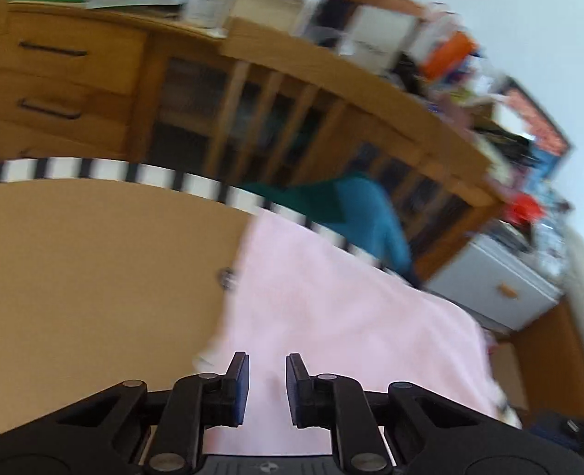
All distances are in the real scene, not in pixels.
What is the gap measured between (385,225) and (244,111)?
0.301 m

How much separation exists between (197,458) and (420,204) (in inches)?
24.26

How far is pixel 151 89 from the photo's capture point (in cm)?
60.4

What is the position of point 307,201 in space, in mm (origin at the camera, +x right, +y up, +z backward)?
(27, 62, -590)

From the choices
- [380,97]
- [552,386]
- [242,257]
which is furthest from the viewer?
[552,386]

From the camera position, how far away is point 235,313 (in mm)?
242

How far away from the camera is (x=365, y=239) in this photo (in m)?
0.488

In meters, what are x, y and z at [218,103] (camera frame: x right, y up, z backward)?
(-0.152, 0.292, -0.689)

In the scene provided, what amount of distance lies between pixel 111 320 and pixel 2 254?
0.103 m

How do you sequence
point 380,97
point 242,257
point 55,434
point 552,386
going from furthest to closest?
point 552,386 > point 380,97 > point 242,257 > point 55,434

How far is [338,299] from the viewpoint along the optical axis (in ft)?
0.983

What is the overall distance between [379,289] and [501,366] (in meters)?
1.072

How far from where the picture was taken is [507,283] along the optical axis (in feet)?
3.039

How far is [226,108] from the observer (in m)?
0.510

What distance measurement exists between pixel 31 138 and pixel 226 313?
2.449 feet

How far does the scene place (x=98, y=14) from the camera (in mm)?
449

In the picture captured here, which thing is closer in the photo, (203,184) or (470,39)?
(203,184)

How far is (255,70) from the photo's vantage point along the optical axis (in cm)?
50.7

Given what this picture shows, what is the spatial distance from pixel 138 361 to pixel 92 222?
12.1 cm

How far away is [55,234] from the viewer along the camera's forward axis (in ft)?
0.708

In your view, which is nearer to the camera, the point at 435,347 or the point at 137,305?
the point at 137,305

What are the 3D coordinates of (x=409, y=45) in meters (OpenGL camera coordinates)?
(0.240, 0.394, -0.593)

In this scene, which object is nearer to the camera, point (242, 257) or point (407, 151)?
point (242, 257)
